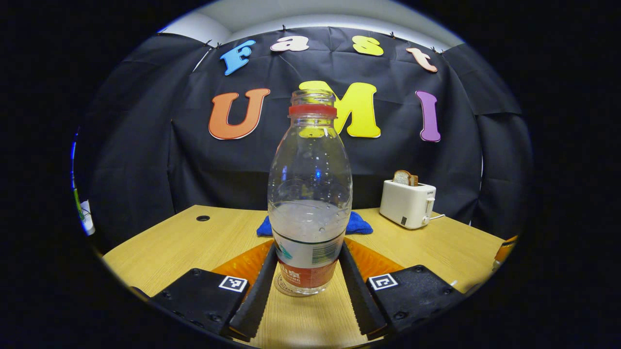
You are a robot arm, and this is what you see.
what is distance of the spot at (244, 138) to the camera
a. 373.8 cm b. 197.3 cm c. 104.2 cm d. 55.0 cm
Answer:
d
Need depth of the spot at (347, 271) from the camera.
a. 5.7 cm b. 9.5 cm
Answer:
b
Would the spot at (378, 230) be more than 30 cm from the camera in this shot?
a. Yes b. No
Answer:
a
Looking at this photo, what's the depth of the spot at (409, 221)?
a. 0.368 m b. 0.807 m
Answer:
a
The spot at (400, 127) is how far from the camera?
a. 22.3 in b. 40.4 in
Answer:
a
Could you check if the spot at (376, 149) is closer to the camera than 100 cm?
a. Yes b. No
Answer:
a
